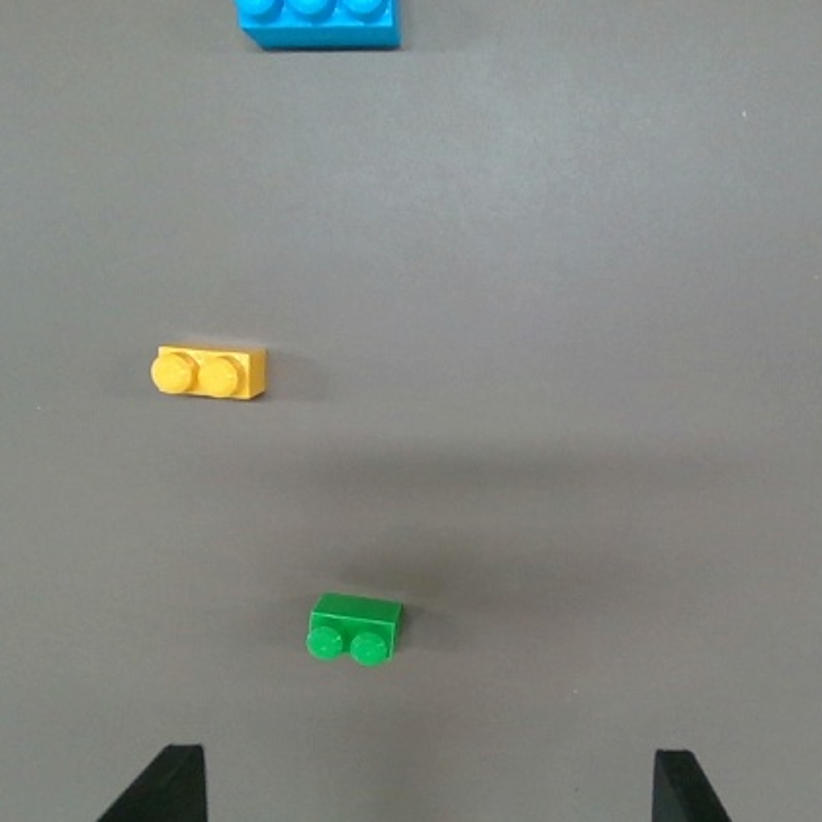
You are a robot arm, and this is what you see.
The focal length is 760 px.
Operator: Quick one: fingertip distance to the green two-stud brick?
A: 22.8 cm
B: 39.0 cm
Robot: B: 39.0 cm
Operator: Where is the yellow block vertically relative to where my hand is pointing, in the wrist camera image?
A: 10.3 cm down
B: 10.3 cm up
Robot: B: 10.3 cm up
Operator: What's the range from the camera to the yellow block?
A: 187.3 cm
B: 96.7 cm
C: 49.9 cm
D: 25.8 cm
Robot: C: 49.9 cm
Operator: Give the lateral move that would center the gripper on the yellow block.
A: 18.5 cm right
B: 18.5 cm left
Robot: B: 18.5 cm left
